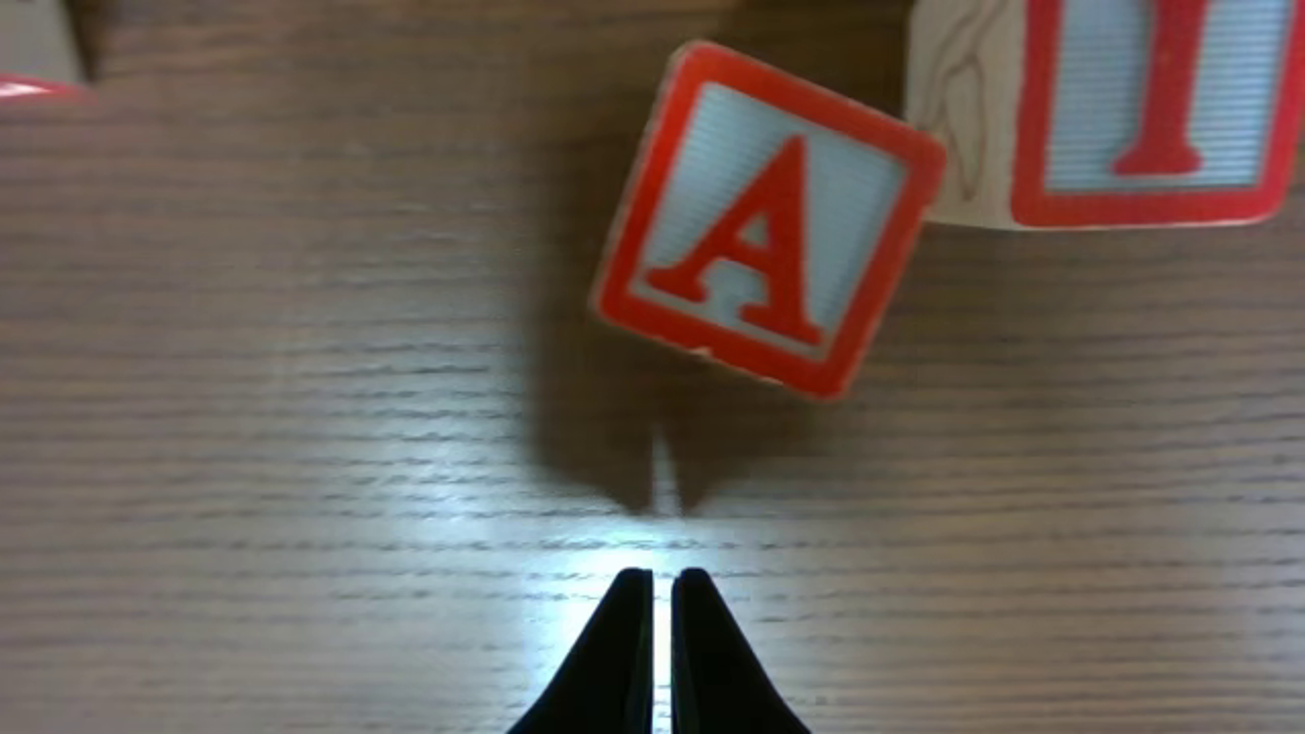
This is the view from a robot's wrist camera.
* **the block near (781, 190) z distance from camera:** 6.8 centimetres
* **width of the block near (781, 190) in scene:** 3.0 centimetres
